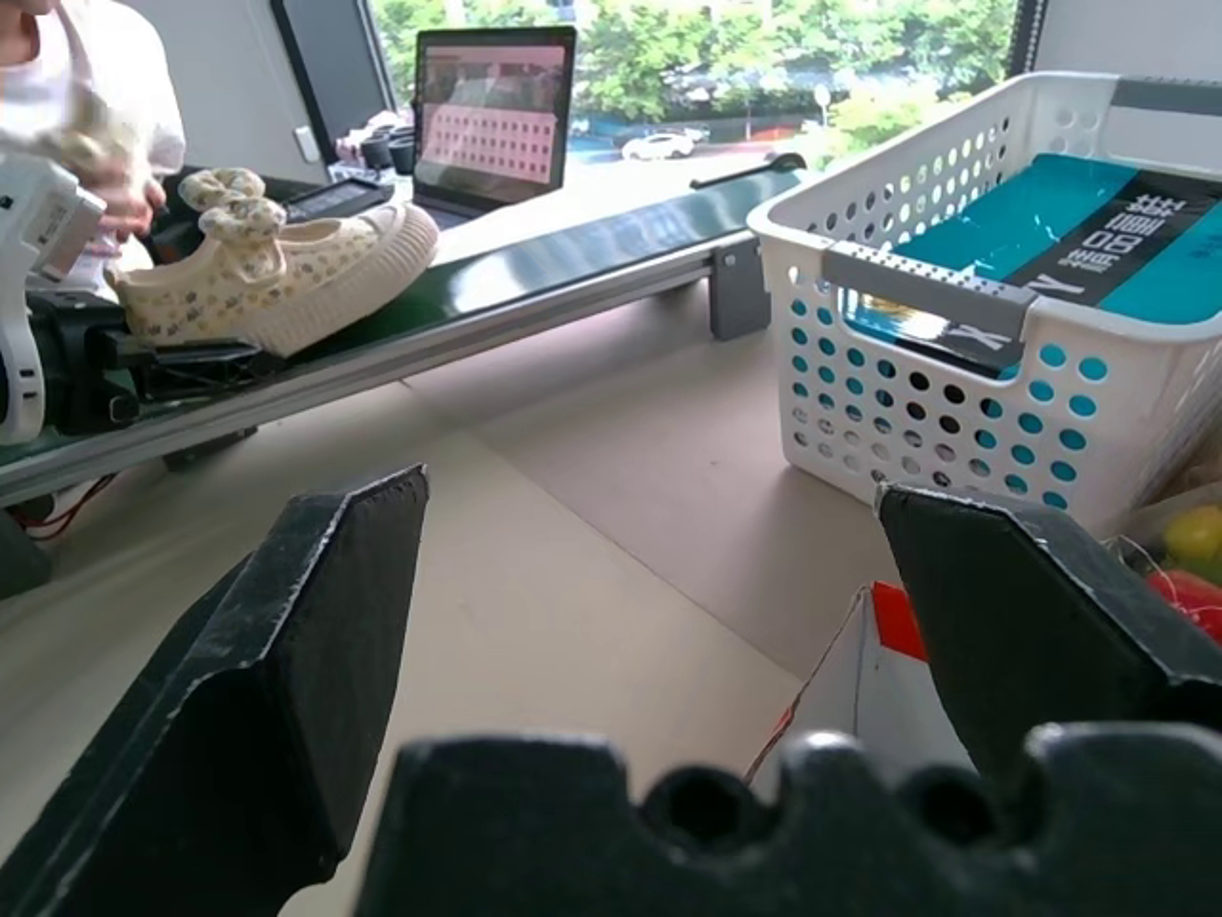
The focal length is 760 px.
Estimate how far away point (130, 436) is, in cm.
33.9
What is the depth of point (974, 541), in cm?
8.0
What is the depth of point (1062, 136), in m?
0.430
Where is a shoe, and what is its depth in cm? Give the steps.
Pixel: (270, 277)
Opposite edges: (263, 350), (278, 204)
Span in pixels = sqrt((278 - 263)**2 + (350 - 204)**2) = 147 px
Real span ~ 6.7 cm
Distance from the camera = focal length * real span / span in pixels = 760 * 6.7 / 147 = 34.6 cm
